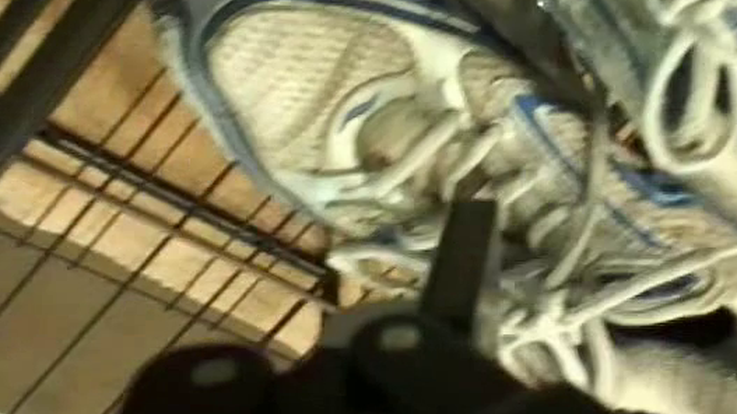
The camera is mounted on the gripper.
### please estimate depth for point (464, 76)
about 30.3 cm

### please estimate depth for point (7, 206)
about 76.3 cm

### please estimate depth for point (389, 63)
about 30.2 cm

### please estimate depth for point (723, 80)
about 24.8 cm

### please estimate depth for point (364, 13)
about 29.5 cm

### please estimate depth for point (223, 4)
about 29.1 cm

